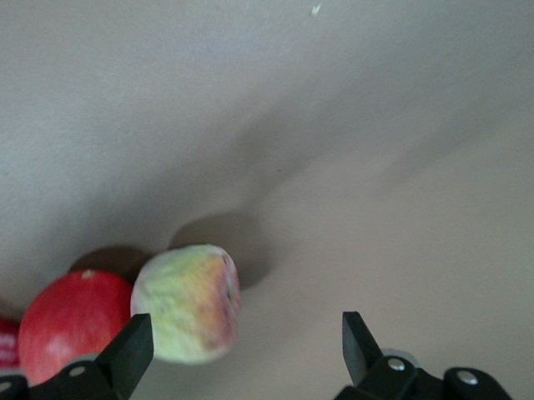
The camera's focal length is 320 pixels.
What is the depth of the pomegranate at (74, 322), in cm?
20.4
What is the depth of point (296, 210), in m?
0.244
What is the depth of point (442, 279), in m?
0.292
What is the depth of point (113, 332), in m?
0.199
